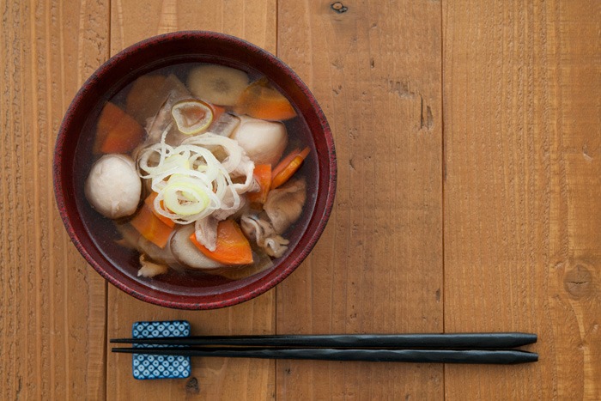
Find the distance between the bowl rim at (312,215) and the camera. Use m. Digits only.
0.475
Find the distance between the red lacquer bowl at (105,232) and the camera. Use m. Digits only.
0.472
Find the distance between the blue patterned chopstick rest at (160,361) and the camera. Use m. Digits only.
0.504
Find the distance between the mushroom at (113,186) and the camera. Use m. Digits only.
0.462
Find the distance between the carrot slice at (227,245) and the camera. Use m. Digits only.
0.470
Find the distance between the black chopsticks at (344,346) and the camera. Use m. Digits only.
0.504
